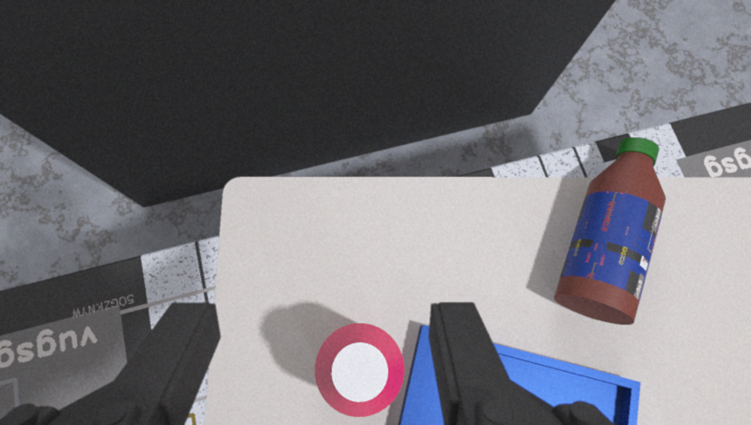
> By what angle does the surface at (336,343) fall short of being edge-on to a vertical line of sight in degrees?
31°
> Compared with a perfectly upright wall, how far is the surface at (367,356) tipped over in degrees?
90°
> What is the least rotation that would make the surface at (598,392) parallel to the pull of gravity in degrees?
90°
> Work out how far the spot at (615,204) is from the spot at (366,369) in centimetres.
23 centimetres
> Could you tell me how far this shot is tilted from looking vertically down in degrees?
16°
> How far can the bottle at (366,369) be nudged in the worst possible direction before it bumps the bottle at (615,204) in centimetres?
13 centimetres
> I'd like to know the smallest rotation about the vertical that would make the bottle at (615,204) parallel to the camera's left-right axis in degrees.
67°
